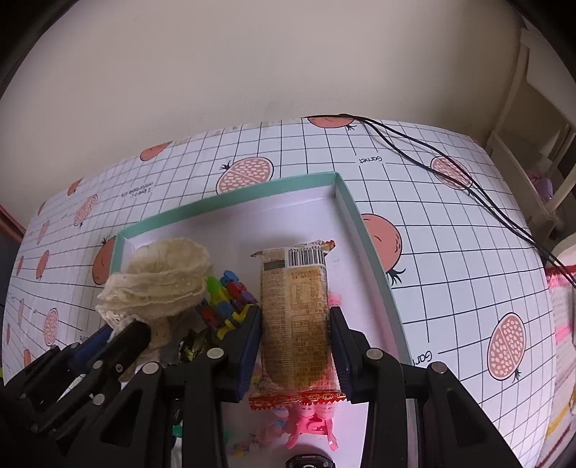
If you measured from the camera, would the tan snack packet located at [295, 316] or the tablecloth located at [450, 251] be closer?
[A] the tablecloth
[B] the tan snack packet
B
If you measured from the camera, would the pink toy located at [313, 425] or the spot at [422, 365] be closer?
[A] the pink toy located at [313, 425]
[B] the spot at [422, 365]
A
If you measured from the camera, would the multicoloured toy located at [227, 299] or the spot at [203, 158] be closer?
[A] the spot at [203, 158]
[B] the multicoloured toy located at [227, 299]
B
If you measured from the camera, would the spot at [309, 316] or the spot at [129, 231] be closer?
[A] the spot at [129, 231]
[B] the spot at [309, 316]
B
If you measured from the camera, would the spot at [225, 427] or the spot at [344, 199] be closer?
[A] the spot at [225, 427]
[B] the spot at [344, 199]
A
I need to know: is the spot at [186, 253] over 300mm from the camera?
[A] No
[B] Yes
A
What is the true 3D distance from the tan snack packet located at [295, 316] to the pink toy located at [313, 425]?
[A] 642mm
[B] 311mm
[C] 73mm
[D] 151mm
C
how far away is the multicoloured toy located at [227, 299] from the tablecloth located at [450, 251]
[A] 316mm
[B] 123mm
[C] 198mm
C
